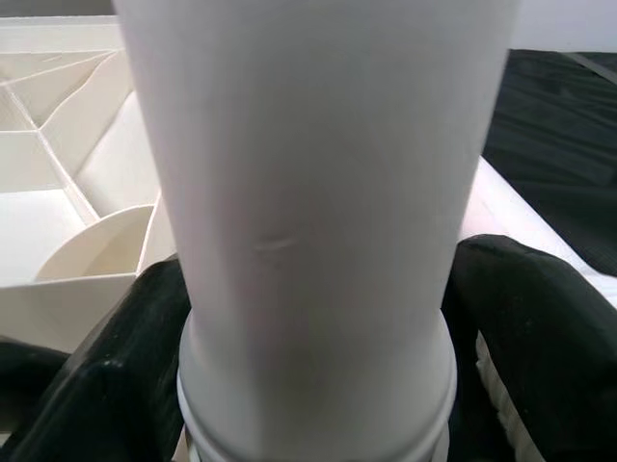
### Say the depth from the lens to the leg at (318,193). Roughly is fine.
6cm

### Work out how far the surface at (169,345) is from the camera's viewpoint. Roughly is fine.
6cm

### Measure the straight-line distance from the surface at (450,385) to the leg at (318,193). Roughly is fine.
4cm

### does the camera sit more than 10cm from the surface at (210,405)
no

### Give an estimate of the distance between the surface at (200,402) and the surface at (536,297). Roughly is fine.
6cm

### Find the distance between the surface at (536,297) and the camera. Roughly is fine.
6cm

